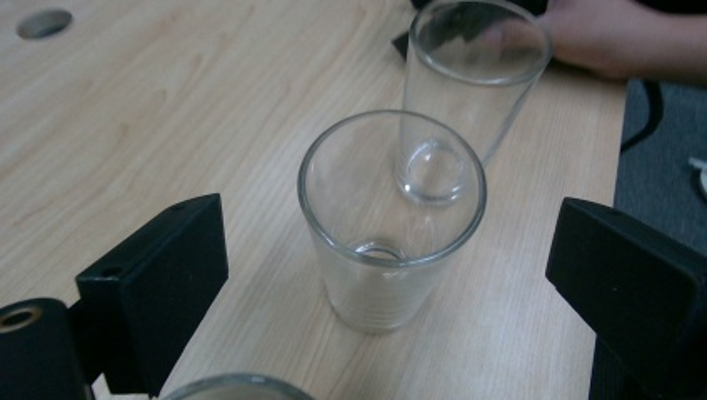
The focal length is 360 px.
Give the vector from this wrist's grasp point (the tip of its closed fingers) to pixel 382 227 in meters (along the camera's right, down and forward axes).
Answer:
(0.007, 0.008, 0.095)

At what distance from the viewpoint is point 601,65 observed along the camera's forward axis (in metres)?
0.287

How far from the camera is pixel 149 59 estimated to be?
32.2 cm

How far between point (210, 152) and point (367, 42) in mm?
175

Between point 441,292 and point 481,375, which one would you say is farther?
point 441,292

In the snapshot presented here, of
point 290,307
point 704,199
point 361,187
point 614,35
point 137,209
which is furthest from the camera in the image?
point 704,199

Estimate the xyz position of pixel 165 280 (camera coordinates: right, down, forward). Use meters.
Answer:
(-0.036, 0.015, 0.069)

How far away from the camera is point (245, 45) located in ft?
1.087

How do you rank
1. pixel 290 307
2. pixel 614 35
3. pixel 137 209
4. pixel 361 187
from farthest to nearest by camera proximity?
pixel 614 35 → pixel 137 209 → pixel 290 307 → pixel 361 187

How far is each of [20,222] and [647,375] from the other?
32.2 cm

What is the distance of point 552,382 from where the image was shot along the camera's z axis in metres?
0.187

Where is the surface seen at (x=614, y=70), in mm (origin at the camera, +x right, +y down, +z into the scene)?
(210, -104, 289)

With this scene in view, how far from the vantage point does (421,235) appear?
19.5cm

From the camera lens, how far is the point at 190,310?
0.255 ft

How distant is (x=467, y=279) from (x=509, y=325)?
0.033 metres

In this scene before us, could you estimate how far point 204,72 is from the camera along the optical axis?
0.312m

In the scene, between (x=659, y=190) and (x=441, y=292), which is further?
(x=659, y=190)

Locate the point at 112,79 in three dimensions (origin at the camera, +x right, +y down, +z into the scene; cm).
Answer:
(-20.7, -10.4, 30.8)

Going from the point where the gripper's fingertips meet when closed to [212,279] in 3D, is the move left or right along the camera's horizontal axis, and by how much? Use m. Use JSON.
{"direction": "left", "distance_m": 0.043}

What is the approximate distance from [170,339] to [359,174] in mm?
109

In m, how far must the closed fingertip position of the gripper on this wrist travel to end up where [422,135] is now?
0.048

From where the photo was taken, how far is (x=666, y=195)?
100.1 cm

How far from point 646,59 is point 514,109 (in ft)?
0.637

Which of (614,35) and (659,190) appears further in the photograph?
(659,190)

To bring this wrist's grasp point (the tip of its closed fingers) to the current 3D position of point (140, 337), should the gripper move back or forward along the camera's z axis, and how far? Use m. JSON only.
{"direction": "back", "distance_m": 0.051}

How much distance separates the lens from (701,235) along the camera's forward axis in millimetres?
941

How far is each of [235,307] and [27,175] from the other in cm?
18.9
